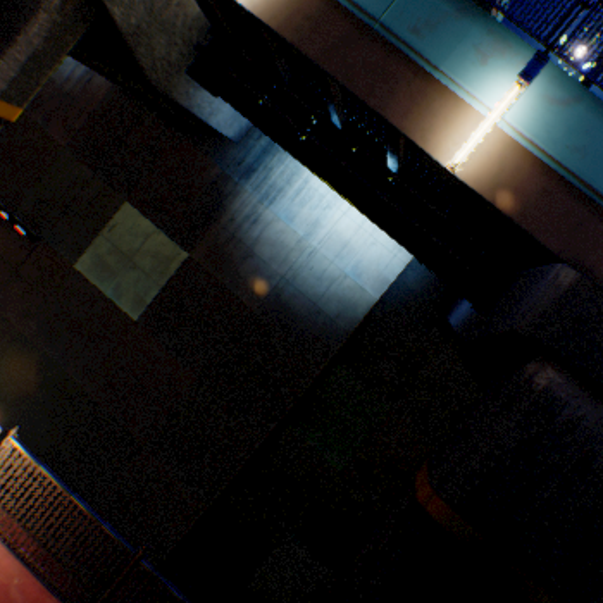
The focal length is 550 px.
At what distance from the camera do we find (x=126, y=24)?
11.0 m

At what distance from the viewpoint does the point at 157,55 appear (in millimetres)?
12419

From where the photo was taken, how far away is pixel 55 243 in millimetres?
20715

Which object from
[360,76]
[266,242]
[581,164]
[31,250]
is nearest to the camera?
[581,164]

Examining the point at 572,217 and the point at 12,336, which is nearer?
the point at 572,217

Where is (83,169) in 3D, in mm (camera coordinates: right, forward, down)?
(-7594, 20322, -4814)

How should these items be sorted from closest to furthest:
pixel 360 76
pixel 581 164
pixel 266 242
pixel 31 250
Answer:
pixel 581 164 → pixel 360 76 → pixel 266 242 → pixel 31 250

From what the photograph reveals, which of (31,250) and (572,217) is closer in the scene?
(572,217)

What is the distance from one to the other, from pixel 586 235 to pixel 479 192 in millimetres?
1934

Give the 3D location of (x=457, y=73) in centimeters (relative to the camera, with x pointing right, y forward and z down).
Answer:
(274, 900, -399)

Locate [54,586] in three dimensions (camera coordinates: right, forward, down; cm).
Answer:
(-330, 845, 384)

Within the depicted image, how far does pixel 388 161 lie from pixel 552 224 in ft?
14.5

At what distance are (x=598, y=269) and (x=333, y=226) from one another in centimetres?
1071

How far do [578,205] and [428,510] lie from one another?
559cm

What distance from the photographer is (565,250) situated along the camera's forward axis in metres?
8.85

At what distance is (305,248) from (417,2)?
10.5 metres

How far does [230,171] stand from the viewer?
19179 millimetres

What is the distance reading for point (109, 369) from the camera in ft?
67.4

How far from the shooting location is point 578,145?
8.65 metres

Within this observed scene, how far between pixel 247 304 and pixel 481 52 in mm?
12302

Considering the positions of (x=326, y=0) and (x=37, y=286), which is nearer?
(x=326, y=0)

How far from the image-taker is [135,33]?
11.4 m

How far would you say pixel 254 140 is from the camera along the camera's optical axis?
18926mm
